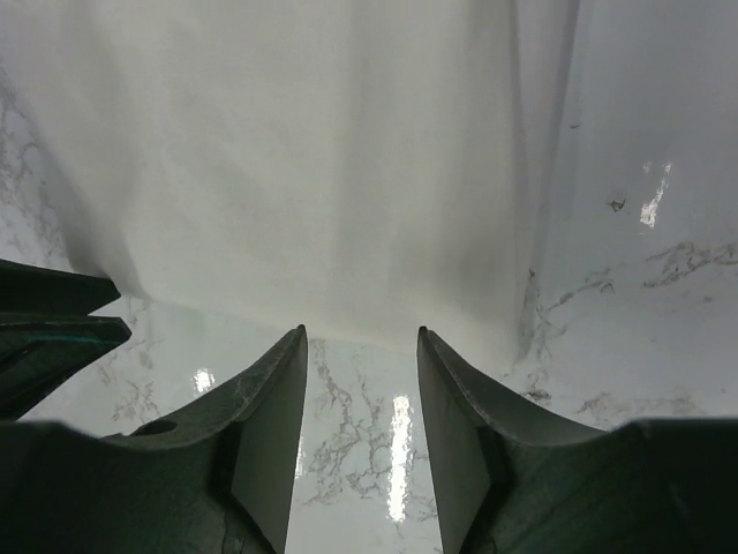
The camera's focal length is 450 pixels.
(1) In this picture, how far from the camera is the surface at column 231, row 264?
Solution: Maybe 0.223 meters.
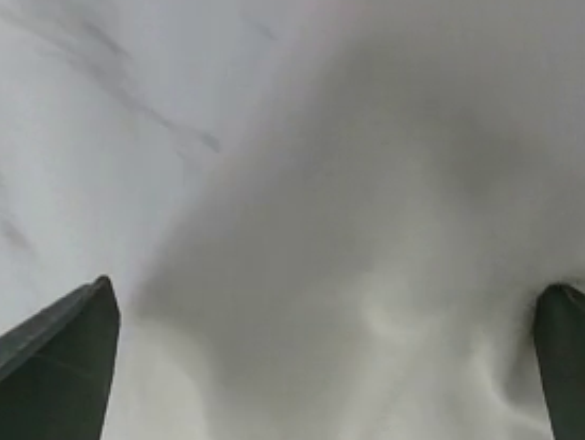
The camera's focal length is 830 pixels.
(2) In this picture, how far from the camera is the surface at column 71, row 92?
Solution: Maybe 0.179 meters.
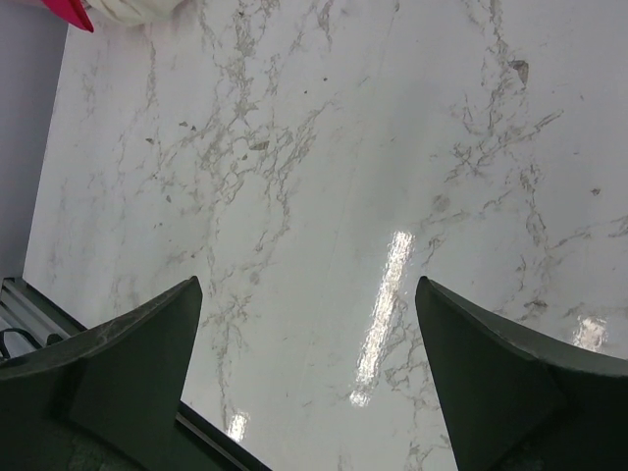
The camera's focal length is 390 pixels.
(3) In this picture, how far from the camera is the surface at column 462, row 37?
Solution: Maybe 0.291 meters.
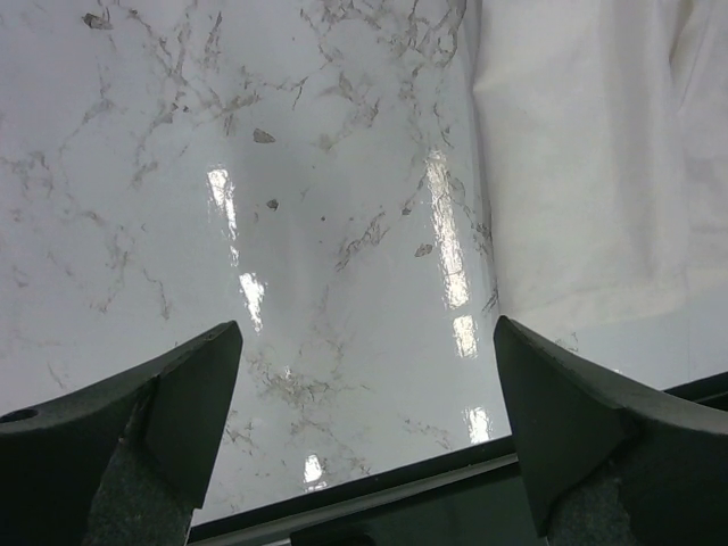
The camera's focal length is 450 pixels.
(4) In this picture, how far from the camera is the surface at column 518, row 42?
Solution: Maybe 0.228 meters.
